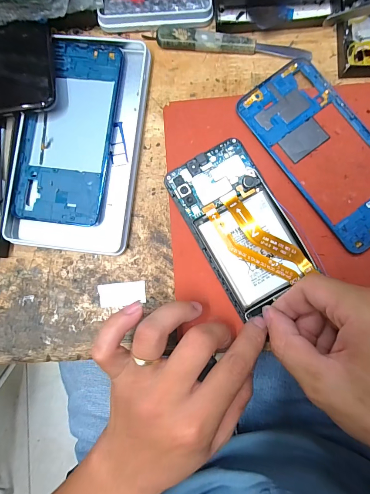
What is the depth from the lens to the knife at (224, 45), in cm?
25.5
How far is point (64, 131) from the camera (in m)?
0.25
